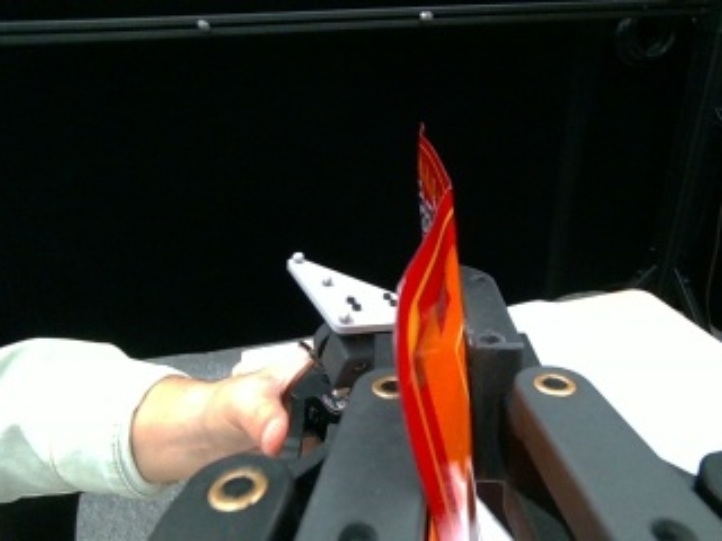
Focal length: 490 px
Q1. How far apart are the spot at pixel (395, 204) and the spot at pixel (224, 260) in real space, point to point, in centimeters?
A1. The direct distance between the spot at pixel (395, 204) and the spot at pixel (224, 260) works out to 48.6 cm.

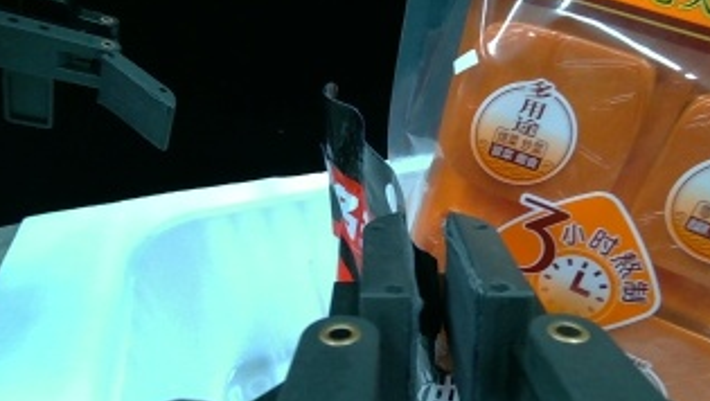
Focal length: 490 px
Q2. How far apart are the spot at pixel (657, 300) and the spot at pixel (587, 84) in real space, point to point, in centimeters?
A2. The direct distance between the spot at pixel (657, 300) and the spot at pixel (587, 84) works out to 7.8 cm.

